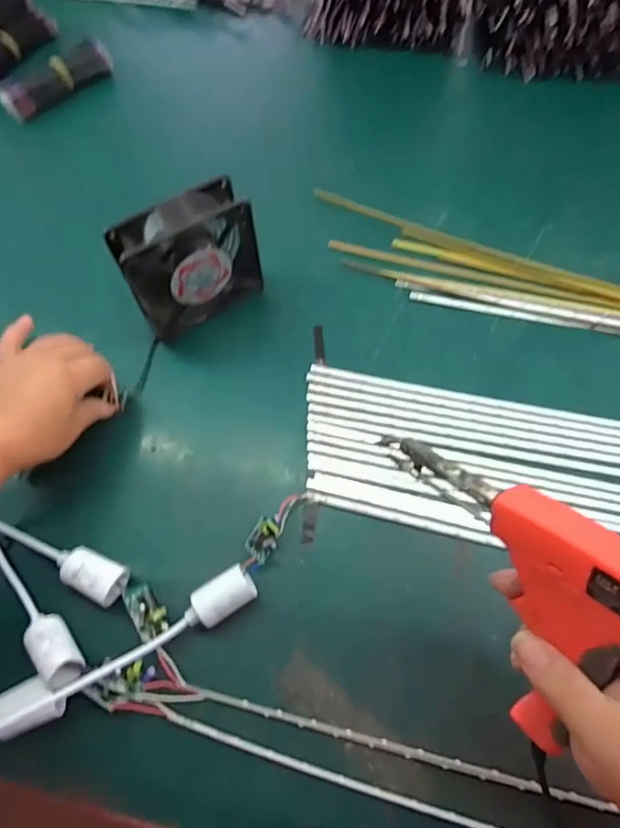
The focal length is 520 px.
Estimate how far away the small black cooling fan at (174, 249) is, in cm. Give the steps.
Opposite edges: (123, 278), (252, 211)
Physical size ≈ 13.4 cm
Size in pixels = sqrt((252 - 123)^2 + (278 - 211)^2) = 145 px
Distance from the camera = focal length * physical size / size in pixels = 520 * 13.4 / 145 = 48.1 cm
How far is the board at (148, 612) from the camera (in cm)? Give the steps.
Opposite edges: (132, 582), (158, 635)
Physical size ≈ 4.4 cm
Size in pixels = sqrt((158 - 132)^2 + (635 - 582)^2) = 59 px
Distance from the camera = focal length * physical size / size in pixels = 520 * 4.4 / 59 = 38.8 cm
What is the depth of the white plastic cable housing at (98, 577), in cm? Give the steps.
Opposite edges: (61, 558), (125, 589)
Physical size ≈ 5.5 cm
Size in pixels = sqrt((125 - 61)^2 + (589 - 558)^2) = 71 px
Distance from the camera = focal length * physical size / size in pixels = 520 * 5.5 / 71 = 40.3 cm
